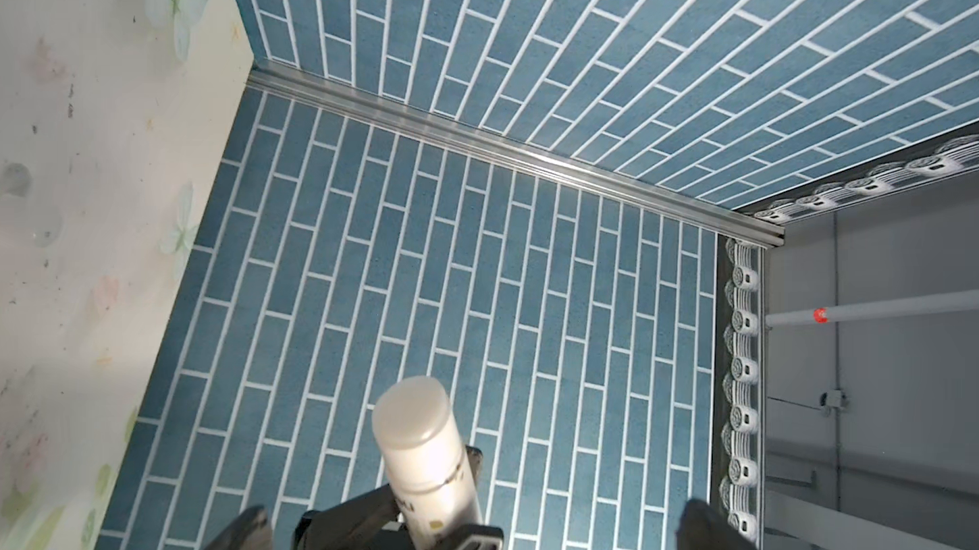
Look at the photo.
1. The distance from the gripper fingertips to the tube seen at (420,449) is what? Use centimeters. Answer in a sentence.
Distance from the claw tips to the tube seen at (420,449) is estimated at 3.4 centimeters.
